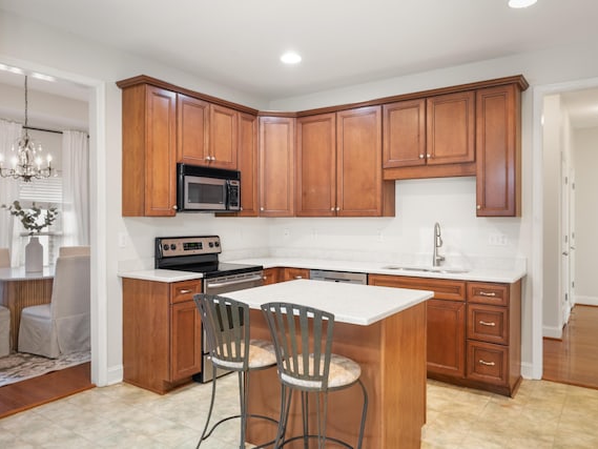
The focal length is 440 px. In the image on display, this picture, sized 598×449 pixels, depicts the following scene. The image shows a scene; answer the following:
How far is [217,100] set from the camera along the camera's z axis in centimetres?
412

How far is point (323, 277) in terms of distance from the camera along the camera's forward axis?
410 centimetres

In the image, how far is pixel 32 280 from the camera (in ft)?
14.4

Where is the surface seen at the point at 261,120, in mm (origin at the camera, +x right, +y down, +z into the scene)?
(-398, -1097, 4667)

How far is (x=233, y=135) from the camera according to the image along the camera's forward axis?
14.3ft

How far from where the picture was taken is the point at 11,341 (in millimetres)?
4338

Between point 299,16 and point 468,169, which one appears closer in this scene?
point 299,16

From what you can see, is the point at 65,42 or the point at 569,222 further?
the point at 569,222

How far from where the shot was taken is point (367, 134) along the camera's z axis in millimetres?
4254

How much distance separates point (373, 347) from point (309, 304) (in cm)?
37

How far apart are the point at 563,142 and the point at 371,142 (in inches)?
106

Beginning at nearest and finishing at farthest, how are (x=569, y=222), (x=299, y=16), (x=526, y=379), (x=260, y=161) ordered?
(x=299, y=16) < (x=526, y=379) < (x=260, y=161) < (x=569, y=222)

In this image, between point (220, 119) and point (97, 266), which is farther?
point (220, 119)

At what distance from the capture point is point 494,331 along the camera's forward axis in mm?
3294

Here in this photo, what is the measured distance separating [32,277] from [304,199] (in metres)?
2.77

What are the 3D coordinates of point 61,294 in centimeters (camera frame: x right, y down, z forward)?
(-220, 65, 412)

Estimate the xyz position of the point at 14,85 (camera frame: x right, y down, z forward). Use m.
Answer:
(-3.17, -1.55, 4.95)

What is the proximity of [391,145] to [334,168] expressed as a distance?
0.64m

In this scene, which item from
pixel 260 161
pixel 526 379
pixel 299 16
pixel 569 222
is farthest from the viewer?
pixel 569 222

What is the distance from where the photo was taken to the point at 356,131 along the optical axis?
14.2ft

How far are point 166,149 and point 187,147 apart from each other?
0.76 ft

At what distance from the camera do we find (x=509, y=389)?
3.25 m

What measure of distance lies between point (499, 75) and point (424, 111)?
2.32 ft
